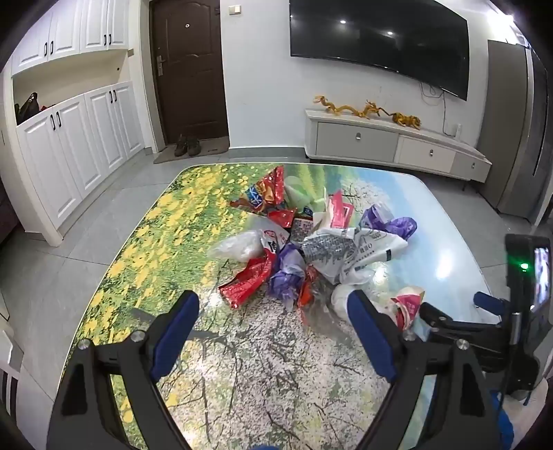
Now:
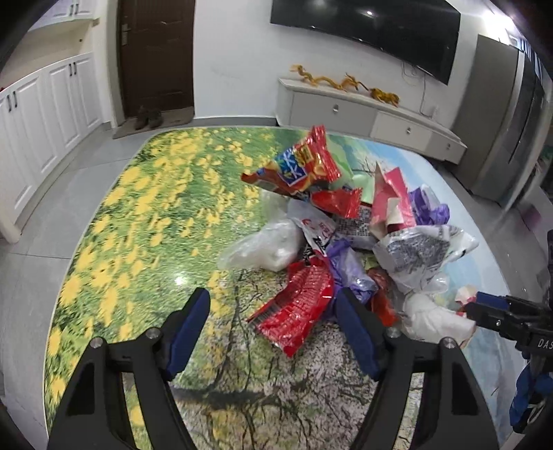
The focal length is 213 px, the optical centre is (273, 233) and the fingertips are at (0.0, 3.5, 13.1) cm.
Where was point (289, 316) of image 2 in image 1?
[241, 286]
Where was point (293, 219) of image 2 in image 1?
[258, 230]
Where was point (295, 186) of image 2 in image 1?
[258, 208]
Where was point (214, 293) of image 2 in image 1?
[206, 273]
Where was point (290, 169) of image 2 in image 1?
[254, 197]
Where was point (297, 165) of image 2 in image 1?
[258, 195]
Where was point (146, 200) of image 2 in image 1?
[175, 217]
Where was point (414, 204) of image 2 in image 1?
[367, 219]
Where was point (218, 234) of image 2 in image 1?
[216, 240]
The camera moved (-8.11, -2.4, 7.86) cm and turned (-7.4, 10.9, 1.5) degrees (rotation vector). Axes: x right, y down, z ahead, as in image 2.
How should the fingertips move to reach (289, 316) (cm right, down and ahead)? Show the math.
Same point in image 1: (241, 286)
Lens distortion: small
With the camera's turn undone = (241, 286) rotated by (7.4, -10.9, -1.5) degrees = (200, 261)
Disparity in x = 200 - 289 = -89 px
Pixels from centre = 200 - 273 = -73 px
Depth = (focal length · move right - pixels from centre · move ahead) / disparity = (213 · (-8.11) - (-73) · 7.86) / (-89) = (-1727.43 - (-573.78)) / (-89) = -1153.65 / (-89) = 13.0 cm
Right of the camera ≈ 1.0 cm
Down from the camera ≈ 5.4 cm
Offset = (right, down, depth) - fingertips = (1.0, 5.4, 13.0) - (0.0, 3.5, 13.1) = (1.0, 1.9, -0.1) cm
Would closing now pinch that exact spot? maybe
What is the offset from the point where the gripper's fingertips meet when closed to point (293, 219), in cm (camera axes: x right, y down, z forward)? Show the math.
Same point in image 1: (258, 230)
Lens distortion: small
With the camera's turn undone = (258, 230) rotated by (7.4, -10.9, -1.5) degrees = (215, 203)
Disparity in x = 215 - 293 = -78 px
Pixels from centre = 215 - 273 = -58 px
Depth = (focal length · move right - pixels from centre · move ahead) / disparity = (213 · (-8.11) - (-58) · 7.86) / (-78) = (-1727.43 - (-455.88)) / (-78) = -1271.55 / (-78) = 16.3 cm
Right of the camera = (x - centre x) · depth / focal length = (293 - 273) · 16.3 / 213 = 1.5 cm
Down from the camera = (y - centre y) · depth / focal length = (219 - 233) · 16.3 / 213 = -1.1 cm
Offset = (right, down, depth) - fingertips = (1.5, -1.1, 16.3) - (0.0, 3.5, 13.1) = (1.5, -4.6, 3.2) cm
Would closing now pinch that exact spot? no
